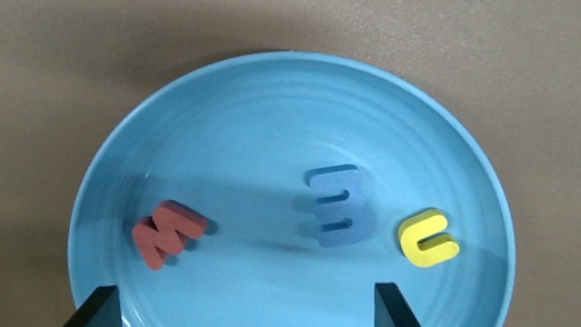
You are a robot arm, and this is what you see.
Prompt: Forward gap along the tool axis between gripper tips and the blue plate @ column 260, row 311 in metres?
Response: 0.050

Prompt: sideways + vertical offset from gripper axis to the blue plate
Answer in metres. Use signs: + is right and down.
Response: [0.003, 0.037]

